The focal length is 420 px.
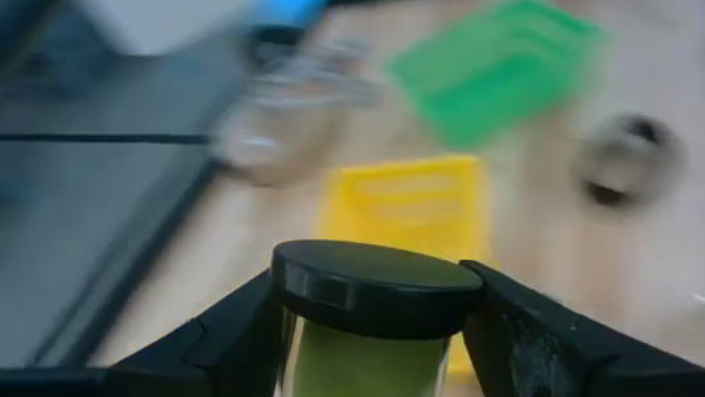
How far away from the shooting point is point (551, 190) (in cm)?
33.1

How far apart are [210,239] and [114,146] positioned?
8.373 feet

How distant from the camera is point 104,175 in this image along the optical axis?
2.381 m

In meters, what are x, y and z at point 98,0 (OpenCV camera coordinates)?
(-0.187, -0.146, 0.303)

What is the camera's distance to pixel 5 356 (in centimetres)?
169.1

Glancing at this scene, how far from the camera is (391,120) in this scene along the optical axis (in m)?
0.451

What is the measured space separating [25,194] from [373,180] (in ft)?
10.028

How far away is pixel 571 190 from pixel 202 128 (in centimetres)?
223.3

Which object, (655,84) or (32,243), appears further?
(32,243)

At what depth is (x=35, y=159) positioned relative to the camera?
283.8 cm

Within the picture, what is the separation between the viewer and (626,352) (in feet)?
0.205

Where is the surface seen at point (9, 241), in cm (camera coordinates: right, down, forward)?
(-193.7, 24.0, 226.9)

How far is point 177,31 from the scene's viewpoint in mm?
316

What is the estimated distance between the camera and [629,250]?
28.2 centimetres

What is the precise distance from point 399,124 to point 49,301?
2054 millimetres

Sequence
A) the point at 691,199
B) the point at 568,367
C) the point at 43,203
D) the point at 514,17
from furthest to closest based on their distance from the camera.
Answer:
the point at 43,203
the point at 514,17
the point at 691,199
the point at 568,367

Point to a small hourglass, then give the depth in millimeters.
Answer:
(368, 360), 79 millimeters

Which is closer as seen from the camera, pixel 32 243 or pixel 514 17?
pixel 514 17
